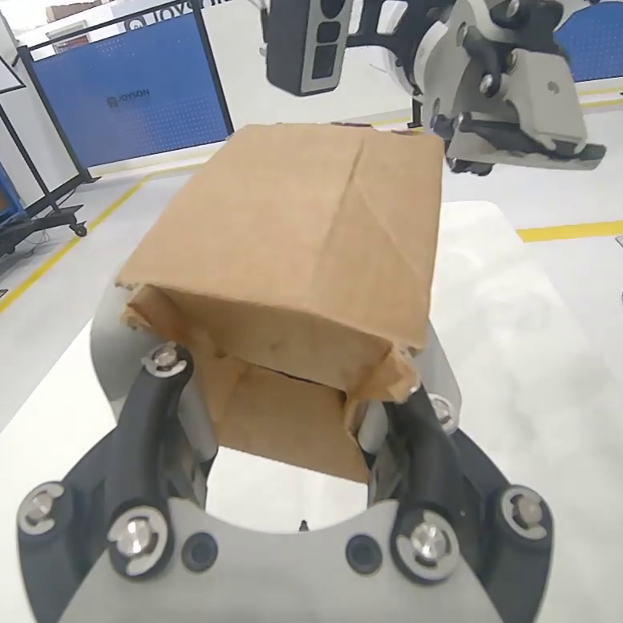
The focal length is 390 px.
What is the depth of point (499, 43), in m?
0.17
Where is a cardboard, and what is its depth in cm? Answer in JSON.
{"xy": [288, 265], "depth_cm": 8.4}
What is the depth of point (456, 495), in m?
0.07
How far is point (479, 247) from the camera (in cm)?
52.3
